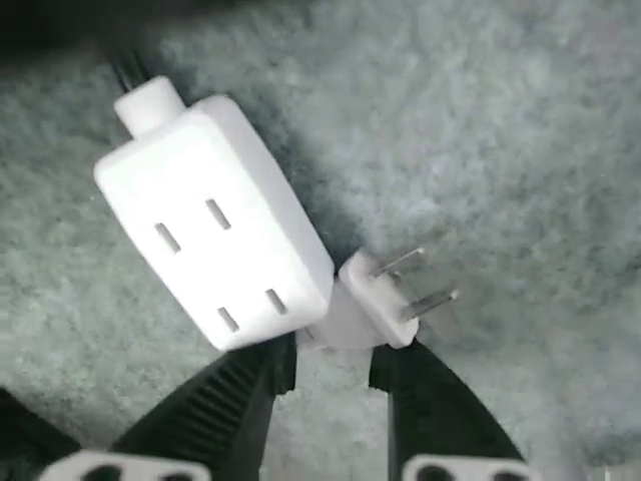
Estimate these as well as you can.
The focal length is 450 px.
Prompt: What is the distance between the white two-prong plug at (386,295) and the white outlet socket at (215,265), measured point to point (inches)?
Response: ~1.9 in

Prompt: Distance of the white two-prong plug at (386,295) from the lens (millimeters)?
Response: ~122 mm

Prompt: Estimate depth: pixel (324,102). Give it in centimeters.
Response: ~9.8 cm

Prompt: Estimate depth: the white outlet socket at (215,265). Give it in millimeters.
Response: ~99 mm

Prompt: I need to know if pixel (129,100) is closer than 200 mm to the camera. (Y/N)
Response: Y

